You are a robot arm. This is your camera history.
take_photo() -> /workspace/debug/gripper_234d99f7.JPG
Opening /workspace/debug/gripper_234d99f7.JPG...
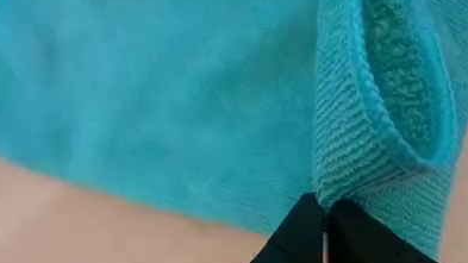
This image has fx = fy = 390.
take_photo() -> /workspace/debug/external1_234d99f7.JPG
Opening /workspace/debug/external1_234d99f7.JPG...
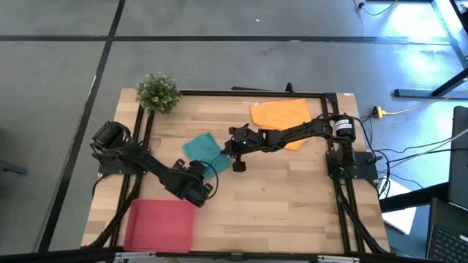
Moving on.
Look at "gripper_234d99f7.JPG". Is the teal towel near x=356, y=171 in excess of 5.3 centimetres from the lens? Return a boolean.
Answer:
True
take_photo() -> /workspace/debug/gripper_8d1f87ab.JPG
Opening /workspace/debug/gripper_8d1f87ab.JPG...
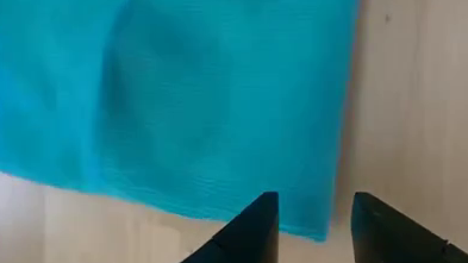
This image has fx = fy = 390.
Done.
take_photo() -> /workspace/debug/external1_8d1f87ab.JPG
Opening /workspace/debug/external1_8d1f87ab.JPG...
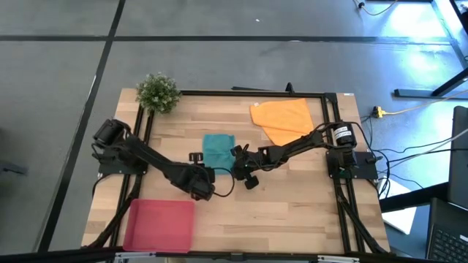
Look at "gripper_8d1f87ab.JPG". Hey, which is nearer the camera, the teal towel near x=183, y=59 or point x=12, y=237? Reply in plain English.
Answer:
Looks like the teal towel near x=183, y=59.
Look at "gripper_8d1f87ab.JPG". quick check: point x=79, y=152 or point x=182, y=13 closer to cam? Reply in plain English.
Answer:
Point x=182, y=13 is in front.
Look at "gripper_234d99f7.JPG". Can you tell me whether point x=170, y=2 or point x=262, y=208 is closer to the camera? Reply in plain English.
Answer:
Pretty sure it's point x=262, y=208.
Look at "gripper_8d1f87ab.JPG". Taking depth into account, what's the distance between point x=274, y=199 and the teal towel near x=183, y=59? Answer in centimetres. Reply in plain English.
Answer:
Straight line: 8.9 centimetres.
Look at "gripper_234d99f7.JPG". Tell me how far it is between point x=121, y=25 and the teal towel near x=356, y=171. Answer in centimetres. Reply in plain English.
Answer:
~12.7 centimetres
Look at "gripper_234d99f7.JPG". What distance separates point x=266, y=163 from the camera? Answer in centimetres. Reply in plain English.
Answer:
Its depth is about 14.4 centimetres.
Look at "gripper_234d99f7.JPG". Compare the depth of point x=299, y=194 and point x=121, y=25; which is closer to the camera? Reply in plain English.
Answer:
I'd say point x=299, y=194.
